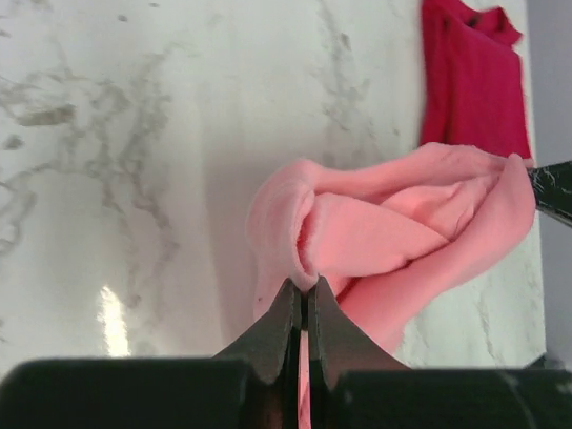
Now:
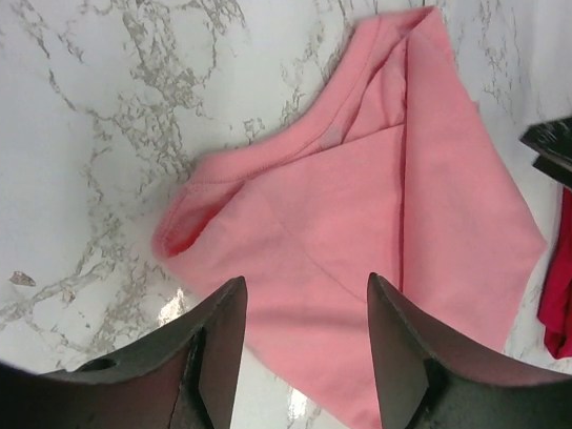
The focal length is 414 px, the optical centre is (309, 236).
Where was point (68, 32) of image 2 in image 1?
out of view
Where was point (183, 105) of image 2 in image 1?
out of view
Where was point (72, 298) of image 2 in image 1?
out of view
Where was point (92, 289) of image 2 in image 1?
out of view
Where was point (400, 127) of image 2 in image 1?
out of view
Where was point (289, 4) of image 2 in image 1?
out of view
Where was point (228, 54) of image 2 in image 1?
out of view
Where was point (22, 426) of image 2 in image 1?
on the gripper
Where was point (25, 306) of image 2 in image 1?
out of view
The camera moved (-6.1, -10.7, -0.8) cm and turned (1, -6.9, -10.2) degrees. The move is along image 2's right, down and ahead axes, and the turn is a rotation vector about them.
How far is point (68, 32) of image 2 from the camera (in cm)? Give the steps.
In image 1: out of view, so can't triangulate
Depth ≈ 17.1 cm
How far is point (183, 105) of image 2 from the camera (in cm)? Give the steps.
In image 1: out of view, so can't triangulate
Depth ≈ 20.0 cm
